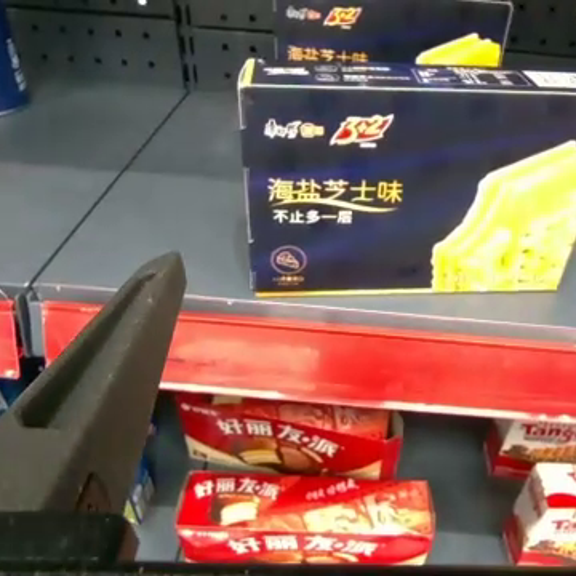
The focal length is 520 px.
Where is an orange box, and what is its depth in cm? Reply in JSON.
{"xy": [268, 519], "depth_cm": 43.5}
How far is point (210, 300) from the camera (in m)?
0.24
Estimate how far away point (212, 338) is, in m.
0.24
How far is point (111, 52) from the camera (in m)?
0.46
